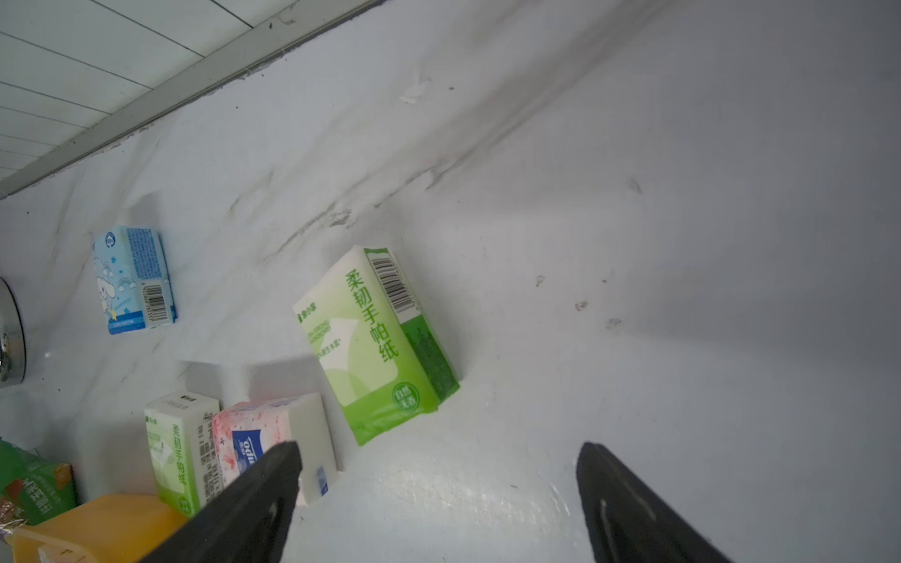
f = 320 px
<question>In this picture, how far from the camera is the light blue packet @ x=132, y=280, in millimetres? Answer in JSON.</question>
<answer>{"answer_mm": 232}</answer>
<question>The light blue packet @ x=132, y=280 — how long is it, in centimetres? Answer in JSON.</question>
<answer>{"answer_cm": 7.2}</answer>
